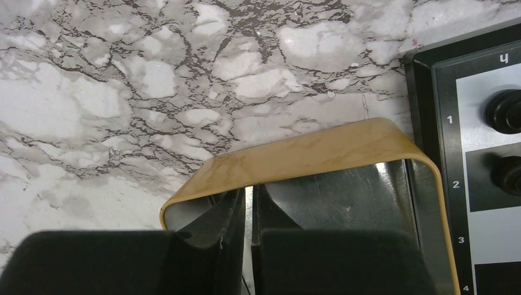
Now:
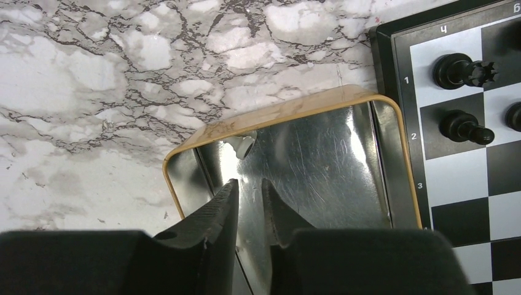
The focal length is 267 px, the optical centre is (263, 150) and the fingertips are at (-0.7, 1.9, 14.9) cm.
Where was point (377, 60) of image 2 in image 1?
[413, 91]
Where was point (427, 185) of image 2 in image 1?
[471, 240]
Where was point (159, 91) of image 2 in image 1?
[164, 120]
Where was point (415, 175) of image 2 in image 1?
[455, 228]
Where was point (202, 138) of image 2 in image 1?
[205, 179]
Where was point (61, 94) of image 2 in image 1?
[68, 120]
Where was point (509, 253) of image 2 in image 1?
out of view
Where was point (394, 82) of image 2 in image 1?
[434, 121]
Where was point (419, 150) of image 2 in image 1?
[462, 200]
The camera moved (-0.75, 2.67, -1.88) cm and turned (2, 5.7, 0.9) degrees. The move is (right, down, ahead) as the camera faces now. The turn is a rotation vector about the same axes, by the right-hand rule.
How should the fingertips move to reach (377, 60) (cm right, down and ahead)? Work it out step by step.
Same point in image 1: (413, 91)
Lens distortion: small
With the camera's turn undone = (413, 91) rotated by (-2, -5.7, -0.9) degrees = (378, 101)
Parallax in y = 101 - 60 = 41 px
Pixels from centre = 101 - 150 = -49 px
Depth = (focal length * move down - pixels from centre * move ahead) / parallax = (267 * 2.67 - (-49) * (-1.88)) / 41 = (712.89 - 92.12) / 41 = 620.77 / 41 = 15.1 cm
Right of the camera = (x - centre x) * depth / focal length = (377 - 263) * 15.1 / 267 = 6.4 cm
Down from the camera = (y - centre y) * depth / focal length = (60 - 150) * 15.1 / 267 = -5.1 cm
Offset = (right, down, depth) - fingertips = (6.4, -5.1, 15.1) - (-0.7, 1.9, 14.9) = (7.1, -7.0, 0.2) cm
Between the fingers? no
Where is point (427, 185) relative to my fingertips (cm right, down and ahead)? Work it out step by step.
Same point in image 1: (471, 240)
Lens distortion: small
With the camera's turn undone = (471, 240) rotated by (-2, -5.7, -0.9) degrees = (435, 241)
Parallax in y = 241 - 185 = 56 px
Pixels from centre = 241 - 150 = 91 px
Depth = (focal length * move down - pixels from centre * move ahead) / parallax = (267 * 2.67 - 91 * (-1.88)) / 56 = (712.89 - (-171.08)) / 56 = 883.97 / 56 = 15.8 cm
Right of the camera: about 9.9 cm
Down from the camera: about 2.1 cm
Offset = (right, down, depth) - fingertips = (9.9, 2.1, 15.8) - (-0.7, 1.9, 14.9) = (10.6, 0.2, 0.9) cm
Between the fingers? no
